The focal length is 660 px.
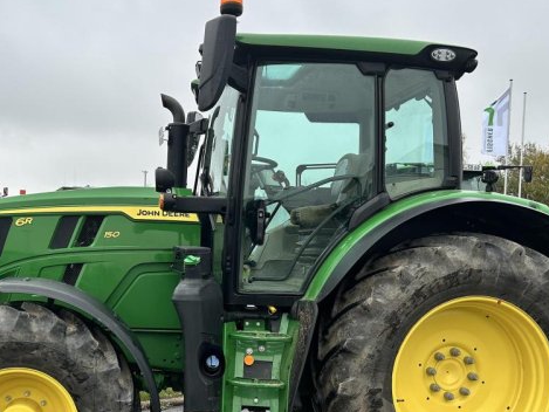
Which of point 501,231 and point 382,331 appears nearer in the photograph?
point 382,331

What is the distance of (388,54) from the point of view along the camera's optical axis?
3.54 metres

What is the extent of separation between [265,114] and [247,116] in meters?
0.10

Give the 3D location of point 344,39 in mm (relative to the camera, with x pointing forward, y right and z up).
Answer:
(3465, 349, 842)

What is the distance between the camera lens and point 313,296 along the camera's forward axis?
330 cm

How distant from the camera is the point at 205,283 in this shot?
334 centimetres

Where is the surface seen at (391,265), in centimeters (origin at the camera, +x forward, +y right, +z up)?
(335, 57, -30)

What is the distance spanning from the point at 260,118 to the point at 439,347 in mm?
1507

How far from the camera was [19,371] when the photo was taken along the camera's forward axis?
2.94 m

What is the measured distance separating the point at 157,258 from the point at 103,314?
1.63 ft

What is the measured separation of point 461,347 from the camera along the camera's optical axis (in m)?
3.55

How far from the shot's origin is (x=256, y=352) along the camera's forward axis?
10.6 ft

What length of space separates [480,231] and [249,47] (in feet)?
5.35

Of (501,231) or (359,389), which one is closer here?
(359,389)

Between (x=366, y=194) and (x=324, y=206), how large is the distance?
0.75ft

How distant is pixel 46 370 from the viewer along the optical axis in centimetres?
294

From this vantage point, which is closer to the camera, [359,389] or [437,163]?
[359,389]

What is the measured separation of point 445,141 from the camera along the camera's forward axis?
3.73m

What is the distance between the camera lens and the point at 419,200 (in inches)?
138

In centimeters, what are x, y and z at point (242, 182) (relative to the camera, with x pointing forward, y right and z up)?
(339, -16, 12)

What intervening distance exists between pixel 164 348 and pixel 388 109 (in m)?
1.74
